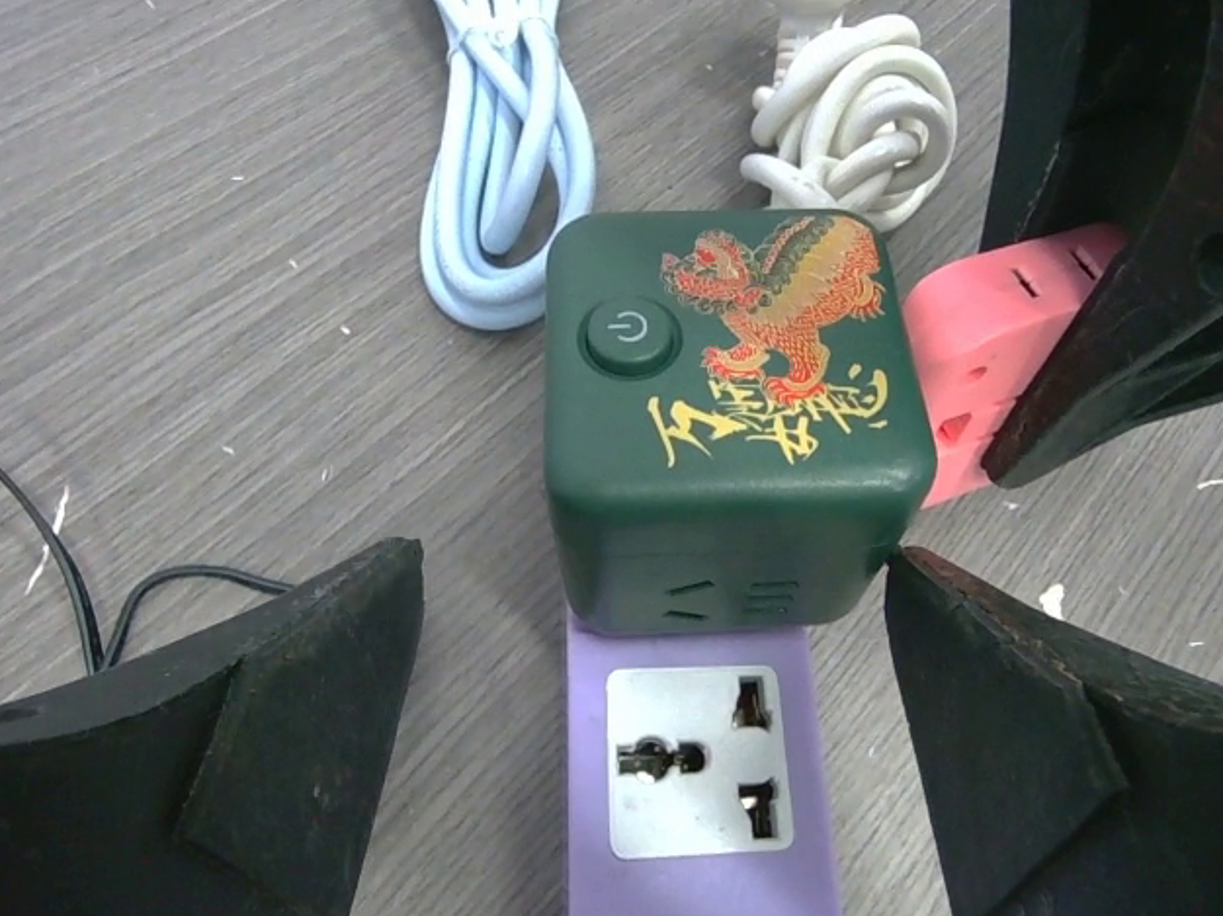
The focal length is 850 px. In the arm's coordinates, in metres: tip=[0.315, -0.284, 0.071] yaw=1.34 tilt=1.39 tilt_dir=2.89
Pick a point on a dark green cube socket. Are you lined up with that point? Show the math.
Dark green cube socket: pixel (739, 436)
Where the gripper would land, going straight down: (653, 563)
Offset right in the image ≈ 0.010 m
Offset up in the image ≈ 0.003 m
Image right, in the arm's axes = (cos(yaw), sin(yaw)) = (cos(1.34), sin(1.34)) = (0.229, 0.973)
Image up, in the arm's axes = (-sin(yaw), cos(yaw)) = (-0.973, 0.229)
Move = offset right × image right + offset up × image up = 0.010 × (0.229, 0.973) + 0.003 × (-0.973, 0.229) = (-0.001, 0.010) m
Goal = tip + move = (0.315, -0.284) + (-0.001, 0.010) = (0.314, -0.274) m
Distance to move = √((-0.001)² + 0.010²) = 0.010 m
Lined up (within 0.02 m)? 0.010 < 0.02, so yes
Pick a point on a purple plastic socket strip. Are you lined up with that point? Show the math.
Purple plastic socket strip: pixel (774, 887)
Where the gripper would land, going straight down: (653, 563)
Offset right in the image ≈ 0.024 m
Offset up in the image ≈ -0.051 m
Image right, in the arm's axes = (cos(yaw), sin(yaw)) = (cos(1.34), sin(1.34)) = (0.229, 0.973)
Image up, in the arm's axes = (-sin(yaw), cos(yaw)) = (-0.973, 0.229)
Move = offset right × image right + offset up × image up = 0.024 × (0.229, 0.973) + (-0.051) × (-0.973, 0.229) = (0.055, 0.012) m
Goal = tip + move = (0.315, -0.284) + (0.055, 0.012) = (0.370, -0.272) m
Distance to move = √(0.055² + 0.012²) = 0.056 m
Lined up (within 0.02 m)? 0.056 ≥ 0.02, so no
